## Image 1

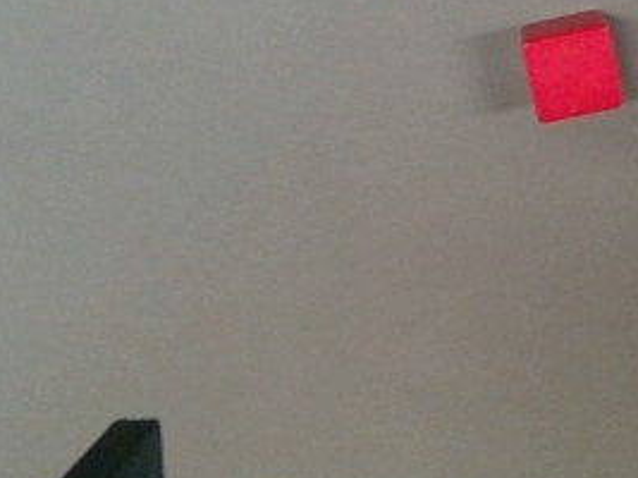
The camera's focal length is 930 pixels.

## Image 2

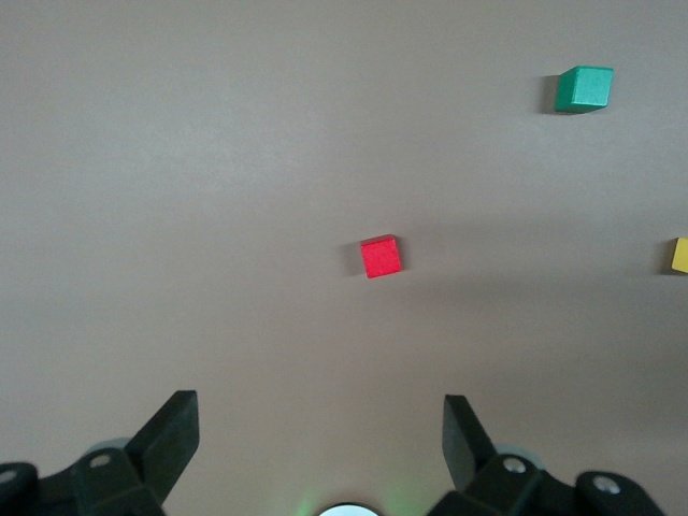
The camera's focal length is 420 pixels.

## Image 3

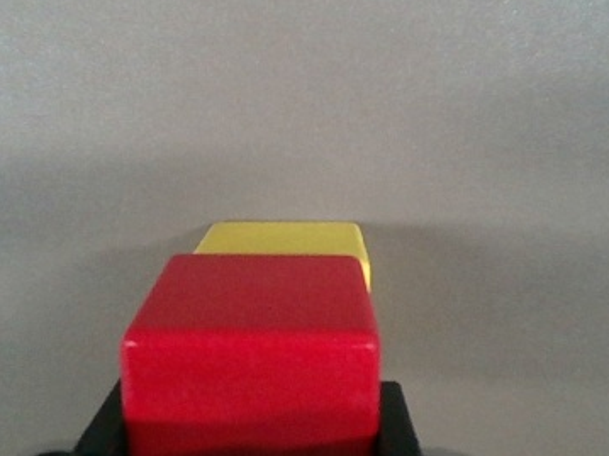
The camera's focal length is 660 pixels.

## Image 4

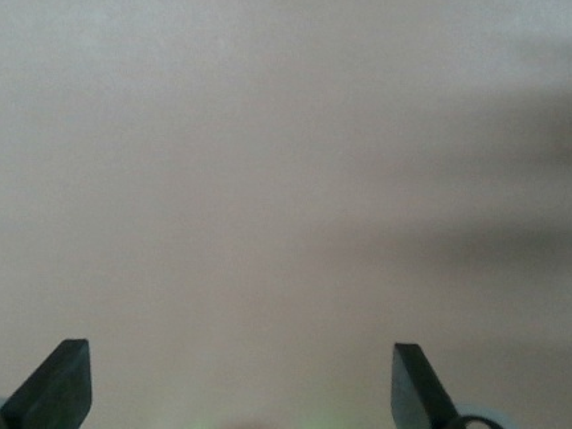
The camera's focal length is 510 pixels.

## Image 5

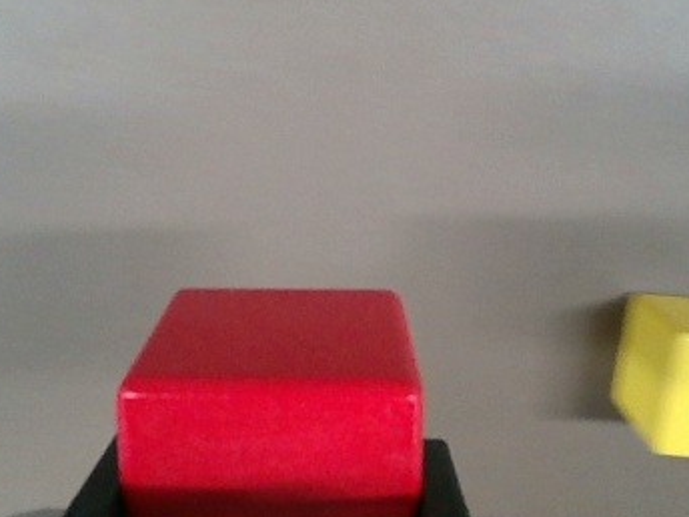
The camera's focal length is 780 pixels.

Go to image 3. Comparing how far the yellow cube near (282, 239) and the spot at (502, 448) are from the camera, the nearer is the yellow cube near (282, 239).
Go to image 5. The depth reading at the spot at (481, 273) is 33.7 cm.
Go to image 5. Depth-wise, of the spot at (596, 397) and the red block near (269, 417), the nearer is the red block near (269, 417).
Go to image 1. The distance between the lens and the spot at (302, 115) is 59.0 cm.
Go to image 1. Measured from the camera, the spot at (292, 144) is 59.9 cm away.
